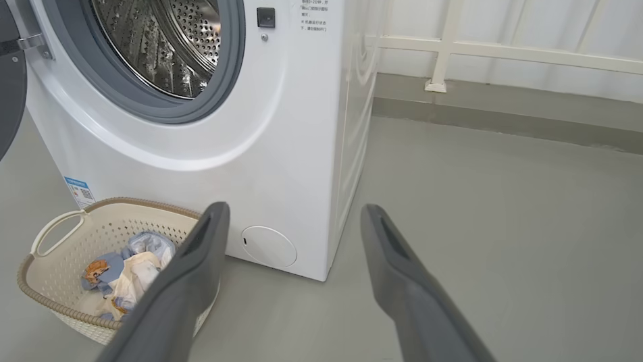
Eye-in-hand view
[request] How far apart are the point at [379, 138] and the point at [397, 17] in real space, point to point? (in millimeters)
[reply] 411
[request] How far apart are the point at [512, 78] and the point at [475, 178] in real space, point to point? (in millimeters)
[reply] 519
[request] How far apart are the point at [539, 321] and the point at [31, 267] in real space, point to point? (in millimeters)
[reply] 797
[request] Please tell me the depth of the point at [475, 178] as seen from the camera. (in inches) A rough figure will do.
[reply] 36
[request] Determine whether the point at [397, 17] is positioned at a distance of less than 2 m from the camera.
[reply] yes
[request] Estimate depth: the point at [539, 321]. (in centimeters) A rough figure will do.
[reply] 59
